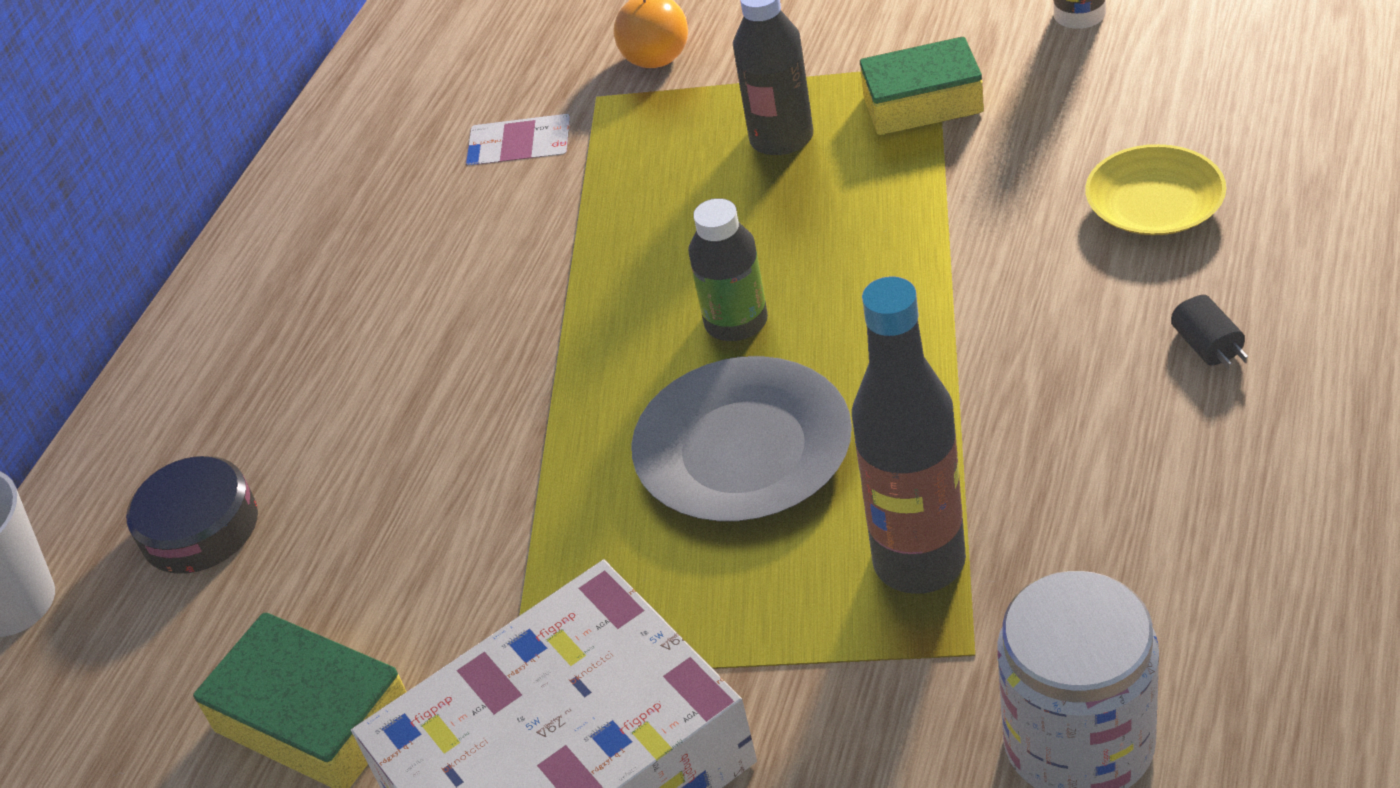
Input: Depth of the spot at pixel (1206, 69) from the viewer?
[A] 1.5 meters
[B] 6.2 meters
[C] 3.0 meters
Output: A
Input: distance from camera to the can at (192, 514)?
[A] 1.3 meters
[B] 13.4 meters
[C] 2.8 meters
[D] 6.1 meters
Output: A
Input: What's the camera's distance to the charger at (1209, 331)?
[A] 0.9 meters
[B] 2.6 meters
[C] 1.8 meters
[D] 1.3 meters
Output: D
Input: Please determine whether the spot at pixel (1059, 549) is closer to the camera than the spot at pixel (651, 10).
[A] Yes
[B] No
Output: A
